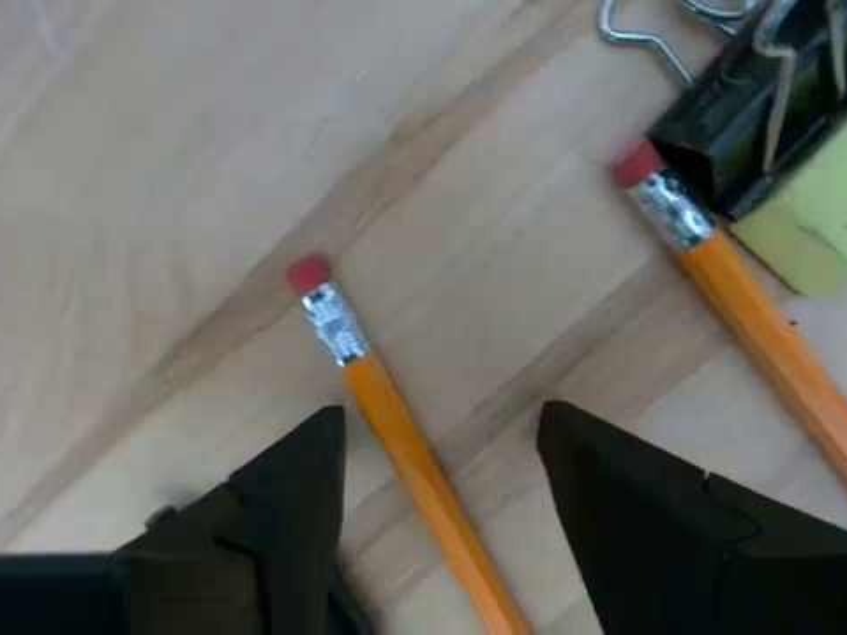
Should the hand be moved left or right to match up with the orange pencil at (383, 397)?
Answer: left
